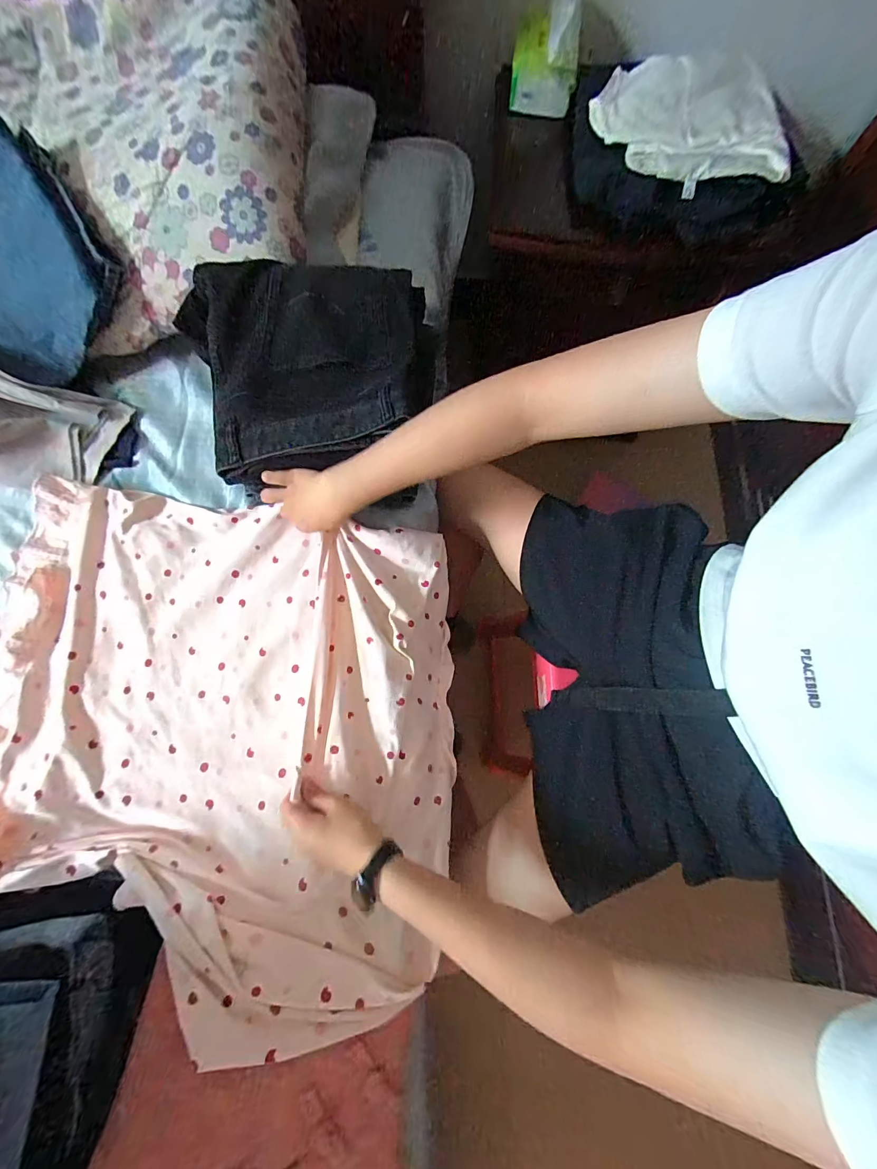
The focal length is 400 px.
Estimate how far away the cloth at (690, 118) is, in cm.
63.0
